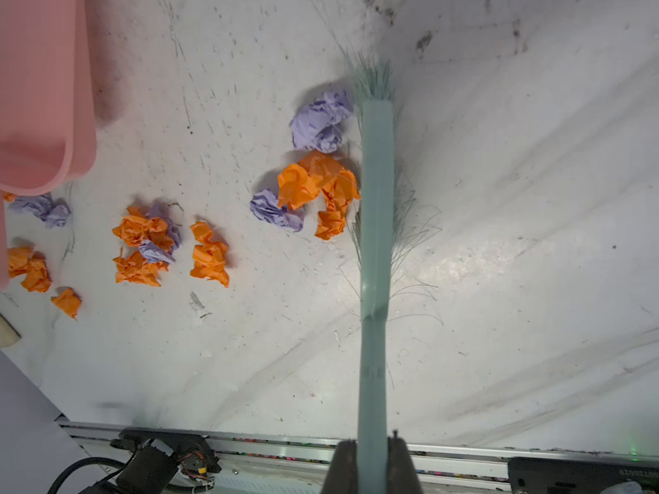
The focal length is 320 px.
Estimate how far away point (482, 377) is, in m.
0.25
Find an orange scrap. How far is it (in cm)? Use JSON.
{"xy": [25, 260], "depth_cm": 34.4}
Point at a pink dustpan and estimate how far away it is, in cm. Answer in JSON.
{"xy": [6, 103], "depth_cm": 21.4}
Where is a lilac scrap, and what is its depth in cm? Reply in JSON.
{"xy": [315, 131], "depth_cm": 18.7}
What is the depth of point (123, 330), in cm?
37.9
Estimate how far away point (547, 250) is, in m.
0.19
